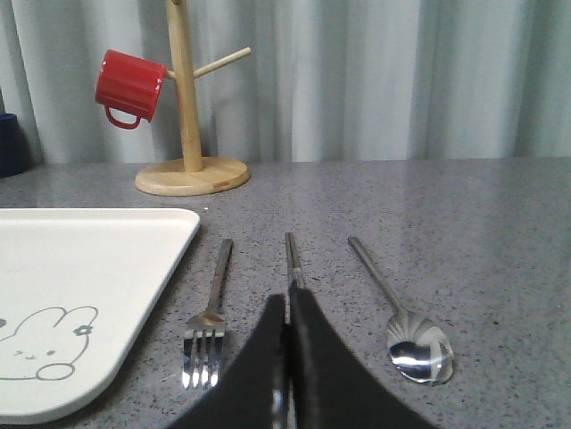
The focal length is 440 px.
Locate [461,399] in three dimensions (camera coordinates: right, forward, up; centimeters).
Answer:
(9.2, 22.7, -10.0)

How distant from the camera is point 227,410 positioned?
0.066 m

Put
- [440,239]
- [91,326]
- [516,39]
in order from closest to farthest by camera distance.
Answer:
[91,326]
[440,239]
[516,39]

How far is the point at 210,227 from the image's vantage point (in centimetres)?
44.0

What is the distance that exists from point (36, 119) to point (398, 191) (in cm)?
53.8

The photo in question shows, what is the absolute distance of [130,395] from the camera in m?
0.234

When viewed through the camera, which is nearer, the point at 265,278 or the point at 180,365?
the point at 180,365

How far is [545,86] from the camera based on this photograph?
631 mm

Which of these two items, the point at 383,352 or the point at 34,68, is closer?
the point at 383,352

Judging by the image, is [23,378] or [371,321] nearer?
[23,378]

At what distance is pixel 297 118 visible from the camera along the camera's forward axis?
64.6 cm

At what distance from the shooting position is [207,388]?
237mm

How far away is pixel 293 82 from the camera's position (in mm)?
628

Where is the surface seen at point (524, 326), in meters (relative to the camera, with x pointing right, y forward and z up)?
(0.154, 0.283, -0.078)

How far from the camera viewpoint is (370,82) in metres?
0.631

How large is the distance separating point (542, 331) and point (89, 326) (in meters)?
0.288

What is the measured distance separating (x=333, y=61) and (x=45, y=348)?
19.76 inches

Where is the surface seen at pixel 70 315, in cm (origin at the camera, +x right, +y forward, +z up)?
(-14.4, 30.1, -7.5)

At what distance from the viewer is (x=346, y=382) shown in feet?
0.239

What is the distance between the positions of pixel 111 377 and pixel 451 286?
0.238 m

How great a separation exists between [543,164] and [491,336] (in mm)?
454

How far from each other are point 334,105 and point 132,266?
39.6cm

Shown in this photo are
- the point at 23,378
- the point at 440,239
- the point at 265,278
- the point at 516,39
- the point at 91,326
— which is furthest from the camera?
the point at 516,39
